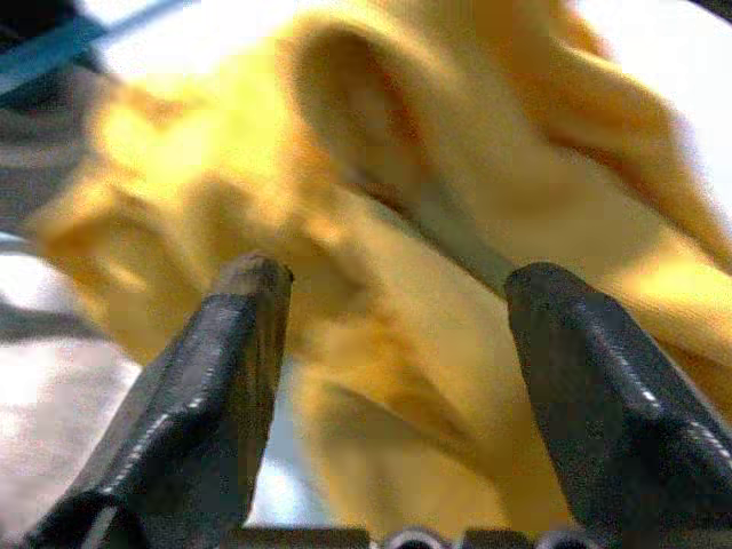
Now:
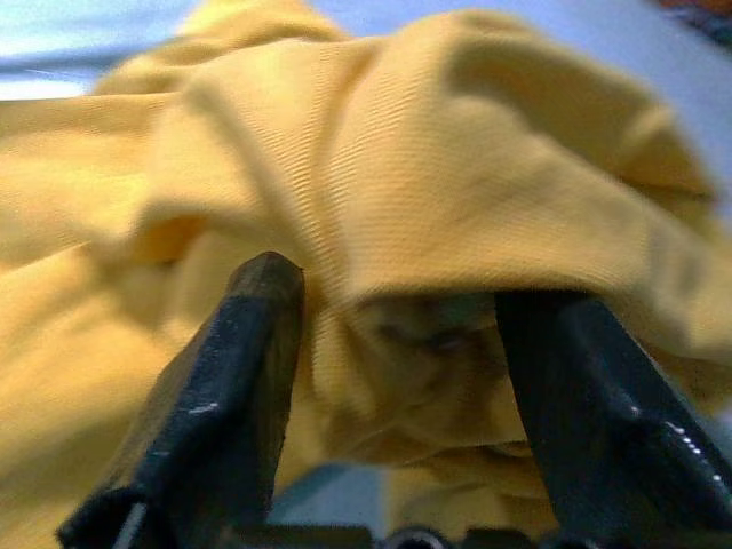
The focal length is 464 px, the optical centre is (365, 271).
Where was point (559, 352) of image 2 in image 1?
on the gripper
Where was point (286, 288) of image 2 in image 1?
on the gripper
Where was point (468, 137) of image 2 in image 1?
out of view
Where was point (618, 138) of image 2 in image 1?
out of view
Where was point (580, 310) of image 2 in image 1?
on the gripper
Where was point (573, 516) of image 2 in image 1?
on the gripper
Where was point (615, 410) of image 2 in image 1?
on the gripper
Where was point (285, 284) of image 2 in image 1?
on the gripper
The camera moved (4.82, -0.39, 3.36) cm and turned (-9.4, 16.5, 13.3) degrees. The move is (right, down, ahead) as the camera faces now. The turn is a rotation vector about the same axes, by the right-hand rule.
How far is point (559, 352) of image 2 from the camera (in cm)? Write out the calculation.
Same point in image 1: it moves with the camera, so can't triangulate
Estimated depth ~ 6.8 cm
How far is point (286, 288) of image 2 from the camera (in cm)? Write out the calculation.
Same point in image 1: it moves with the camera, so can't triangulate
Estimated depth ~ 7.8 cm
